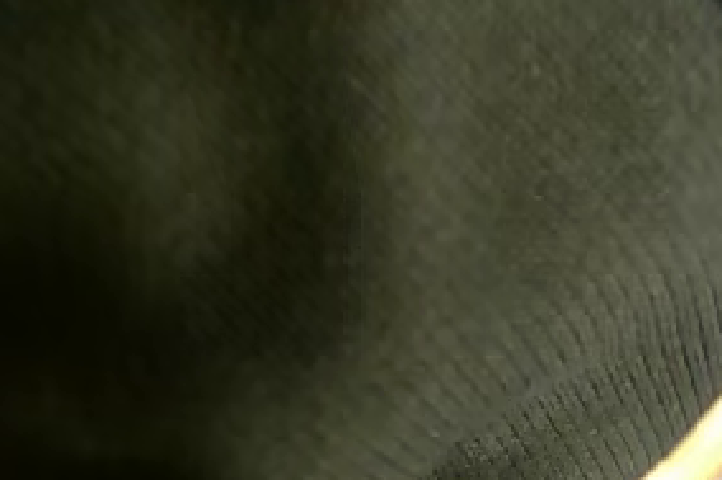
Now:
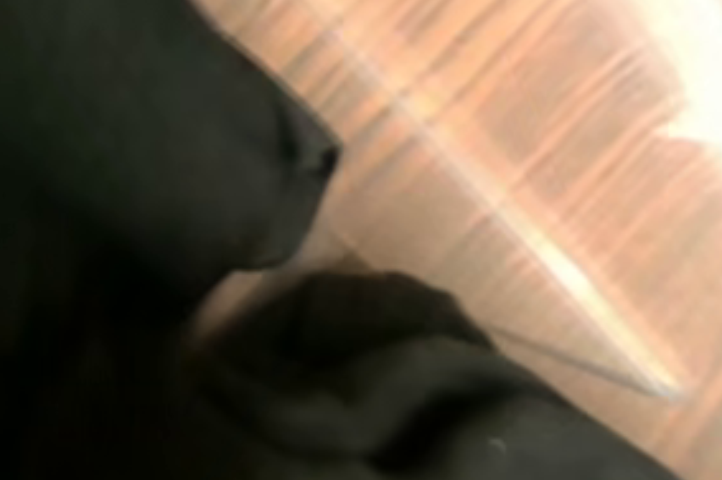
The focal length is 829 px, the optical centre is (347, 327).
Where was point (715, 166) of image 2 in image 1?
out of view
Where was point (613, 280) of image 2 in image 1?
out of view
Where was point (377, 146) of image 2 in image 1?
out of view
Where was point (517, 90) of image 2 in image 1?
out of view
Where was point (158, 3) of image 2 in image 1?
out of view
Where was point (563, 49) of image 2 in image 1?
out of view
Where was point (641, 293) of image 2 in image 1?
out of view
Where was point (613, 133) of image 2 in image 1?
out of view
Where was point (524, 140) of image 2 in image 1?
out of view
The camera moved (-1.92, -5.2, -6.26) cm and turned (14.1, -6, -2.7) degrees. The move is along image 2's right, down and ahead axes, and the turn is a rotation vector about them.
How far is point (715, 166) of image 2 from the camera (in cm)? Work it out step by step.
Match in image 1: out of view, so can't triangulate
Depth by eye ≈ 23.0 cm
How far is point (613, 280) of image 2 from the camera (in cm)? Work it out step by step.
Match in image 1: out of view, so can't triangulate
Depth by eye ≈ 23.0 cm
